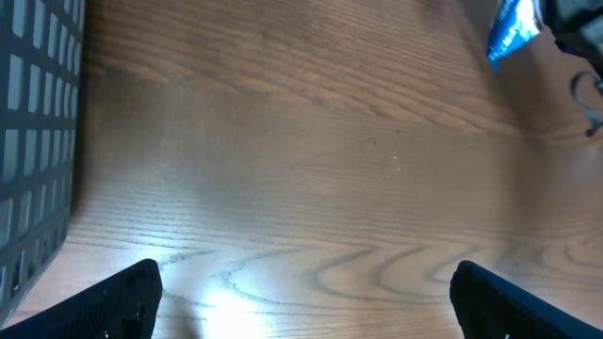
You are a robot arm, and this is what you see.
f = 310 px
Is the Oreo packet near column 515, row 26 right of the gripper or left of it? Right.
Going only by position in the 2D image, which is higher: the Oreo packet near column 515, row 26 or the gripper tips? The Oreo packet near column 515, row 26.
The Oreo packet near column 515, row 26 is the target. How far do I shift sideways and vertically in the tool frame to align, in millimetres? Right 179 mm, up 69 mm.
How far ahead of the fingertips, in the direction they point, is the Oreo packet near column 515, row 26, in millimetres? 212 mm.
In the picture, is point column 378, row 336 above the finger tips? No.
